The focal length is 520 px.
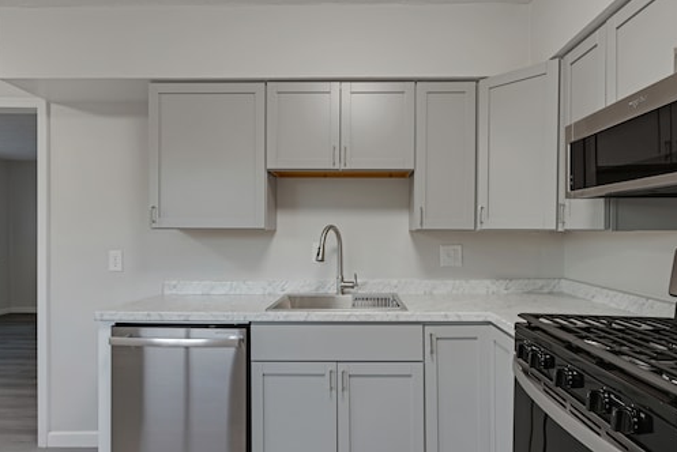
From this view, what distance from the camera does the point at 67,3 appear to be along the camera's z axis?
2542mm

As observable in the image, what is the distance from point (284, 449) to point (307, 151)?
1375 mm

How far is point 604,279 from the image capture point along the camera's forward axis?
7.92 feet

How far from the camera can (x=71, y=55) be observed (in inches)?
101

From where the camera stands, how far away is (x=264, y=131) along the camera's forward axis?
2.57 meters

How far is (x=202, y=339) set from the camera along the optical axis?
218cm

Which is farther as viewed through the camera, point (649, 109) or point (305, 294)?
point (305, 294)

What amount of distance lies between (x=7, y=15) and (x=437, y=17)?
210cm

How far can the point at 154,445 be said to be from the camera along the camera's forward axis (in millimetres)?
2201

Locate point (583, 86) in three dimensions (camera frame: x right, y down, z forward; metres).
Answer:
(0.97, -0.55, 2.06)

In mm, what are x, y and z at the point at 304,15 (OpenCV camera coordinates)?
(-164, -1020, 2555)

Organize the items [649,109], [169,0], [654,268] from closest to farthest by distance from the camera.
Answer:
[649,109] < [654,268] < [169,0]

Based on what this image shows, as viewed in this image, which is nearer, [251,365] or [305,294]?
[251,365]

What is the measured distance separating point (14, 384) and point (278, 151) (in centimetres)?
323

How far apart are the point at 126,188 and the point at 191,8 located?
1060 mm

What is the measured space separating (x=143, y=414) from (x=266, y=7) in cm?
196

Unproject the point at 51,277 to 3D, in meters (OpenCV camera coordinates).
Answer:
(-1.64, 0.29, 2.97)

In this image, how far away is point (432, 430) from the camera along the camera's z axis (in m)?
2.19

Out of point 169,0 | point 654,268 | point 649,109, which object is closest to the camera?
point 649,109

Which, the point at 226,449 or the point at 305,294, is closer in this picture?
the point at 226,449

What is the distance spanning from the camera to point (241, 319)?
2.20 metres

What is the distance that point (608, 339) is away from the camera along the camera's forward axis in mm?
1406

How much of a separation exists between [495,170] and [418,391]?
107 cm
